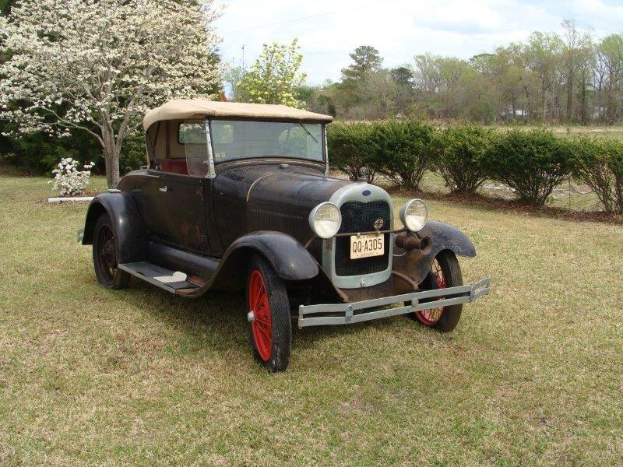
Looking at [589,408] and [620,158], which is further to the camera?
[620,158]

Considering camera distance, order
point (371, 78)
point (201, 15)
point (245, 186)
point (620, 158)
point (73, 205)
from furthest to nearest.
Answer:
point (371, 78) → point (201, 15) → point (73, 205) → point (620, 158) → point (245, 186)

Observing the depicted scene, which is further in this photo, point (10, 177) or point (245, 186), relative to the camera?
point (10, 177)

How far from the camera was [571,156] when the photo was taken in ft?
33.0

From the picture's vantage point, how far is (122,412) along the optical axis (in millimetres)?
3232

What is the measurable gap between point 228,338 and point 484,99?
46294 mm

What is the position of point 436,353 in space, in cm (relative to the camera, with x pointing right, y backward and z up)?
(90, -407, -87)

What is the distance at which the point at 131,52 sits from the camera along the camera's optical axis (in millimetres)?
12188

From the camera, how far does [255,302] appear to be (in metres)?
4.01

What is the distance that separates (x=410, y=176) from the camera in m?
13.6

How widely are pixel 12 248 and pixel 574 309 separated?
6.77 metres

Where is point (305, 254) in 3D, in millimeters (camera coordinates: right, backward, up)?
(-38, -3678, -140)

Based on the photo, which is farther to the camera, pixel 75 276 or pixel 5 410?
pixel 75 276

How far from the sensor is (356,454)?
285 cm

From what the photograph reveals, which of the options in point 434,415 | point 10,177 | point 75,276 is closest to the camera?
point 434,415

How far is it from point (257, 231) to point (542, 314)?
268cm

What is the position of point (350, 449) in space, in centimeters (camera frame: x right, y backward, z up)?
(20, -288, -111)

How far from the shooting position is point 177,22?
41.8ft

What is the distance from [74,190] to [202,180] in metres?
8.83

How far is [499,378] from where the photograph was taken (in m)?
3.69

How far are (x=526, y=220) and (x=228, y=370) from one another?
754 centimetres

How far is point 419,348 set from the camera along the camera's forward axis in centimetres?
415

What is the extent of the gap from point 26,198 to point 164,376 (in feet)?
34.9
